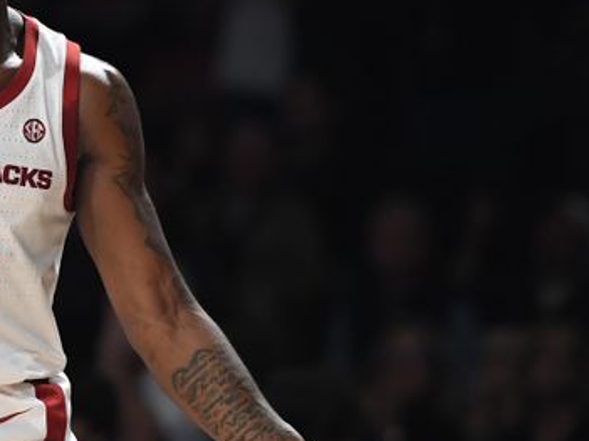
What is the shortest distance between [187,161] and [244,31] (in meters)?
1.80

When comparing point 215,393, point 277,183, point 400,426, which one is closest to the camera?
point 215,393

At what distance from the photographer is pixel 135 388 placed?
62.5 ft

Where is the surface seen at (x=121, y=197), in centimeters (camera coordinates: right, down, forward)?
(-37, -5, 1060)

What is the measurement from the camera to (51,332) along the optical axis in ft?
34.6

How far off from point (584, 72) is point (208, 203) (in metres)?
2.24

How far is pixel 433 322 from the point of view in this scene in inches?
850

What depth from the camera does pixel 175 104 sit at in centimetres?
2573

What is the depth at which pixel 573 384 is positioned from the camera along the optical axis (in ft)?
60.7

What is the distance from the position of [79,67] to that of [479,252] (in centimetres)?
1157

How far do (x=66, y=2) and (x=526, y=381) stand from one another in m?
8.76

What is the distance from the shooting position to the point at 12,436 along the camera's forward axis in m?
10.3

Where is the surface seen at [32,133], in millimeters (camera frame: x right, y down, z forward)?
(-557, -186, 10442)

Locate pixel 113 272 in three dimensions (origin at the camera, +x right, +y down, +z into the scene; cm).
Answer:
(-40, 11, 1073)

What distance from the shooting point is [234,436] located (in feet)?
34.3

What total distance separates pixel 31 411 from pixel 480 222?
12.0 metres

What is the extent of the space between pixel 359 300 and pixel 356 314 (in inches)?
2.5

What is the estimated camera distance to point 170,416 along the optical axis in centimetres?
1936

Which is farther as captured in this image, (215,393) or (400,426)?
(400,426)

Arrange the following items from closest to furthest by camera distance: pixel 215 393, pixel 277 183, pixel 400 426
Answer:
pixel 215 393
pixel 400 426
pixel 277 183

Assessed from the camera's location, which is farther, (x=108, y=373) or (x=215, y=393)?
(x=108, y=373)

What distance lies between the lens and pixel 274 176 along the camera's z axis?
23354 millimetres
